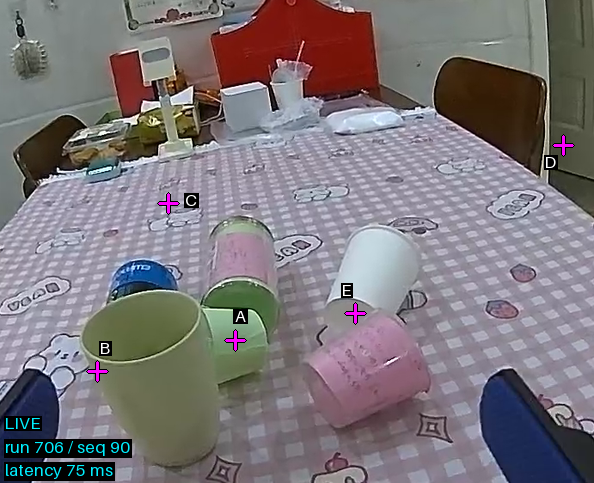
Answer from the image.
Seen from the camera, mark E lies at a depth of 41.5 cm.
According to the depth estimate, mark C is 78.7 cm from the camera.
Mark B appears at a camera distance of 29.4 cm.
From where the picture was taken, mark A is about 38.9 cm away.
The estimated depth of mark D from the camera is 245.8 cm.
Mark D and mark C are 233.1 cm apart.
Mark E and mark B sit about 20.5 cm from each other.
